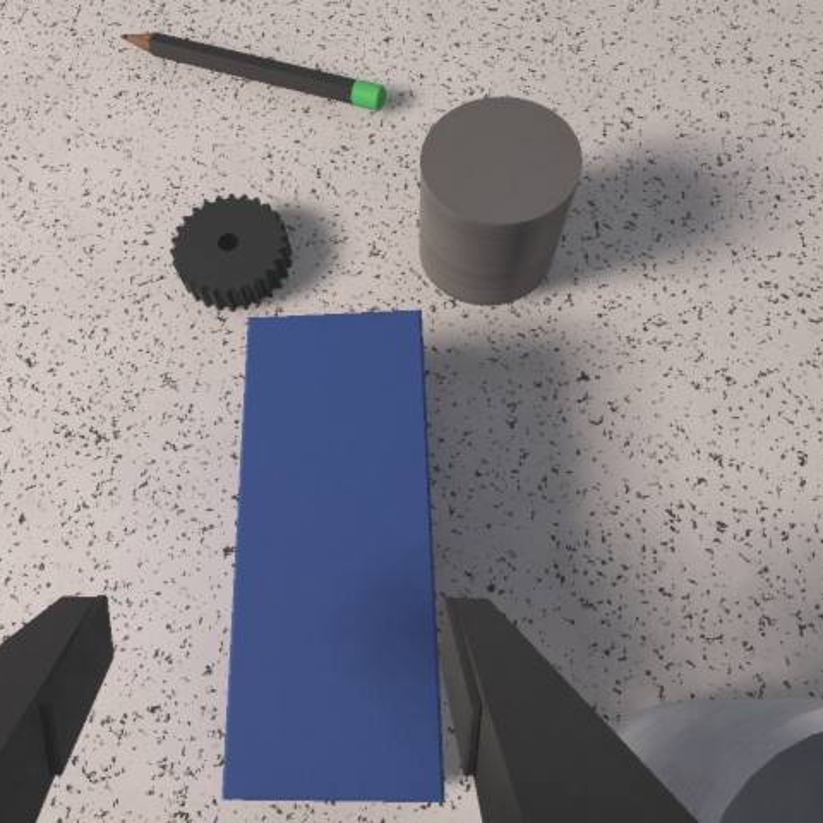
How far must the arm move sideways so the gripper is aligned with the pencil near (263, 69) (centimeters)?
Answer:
left by 1.6
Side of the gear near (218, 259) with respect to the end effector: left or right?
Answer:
left
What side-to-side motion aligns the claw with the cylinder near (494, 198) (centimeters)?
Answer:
right by 5.4
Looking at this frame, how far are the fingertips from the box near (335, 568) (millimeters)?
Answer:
39
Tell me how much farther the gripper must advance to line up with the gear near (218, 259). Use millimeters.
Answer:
125
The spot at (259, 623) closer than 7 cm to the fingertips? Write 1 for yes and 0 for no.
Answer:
1
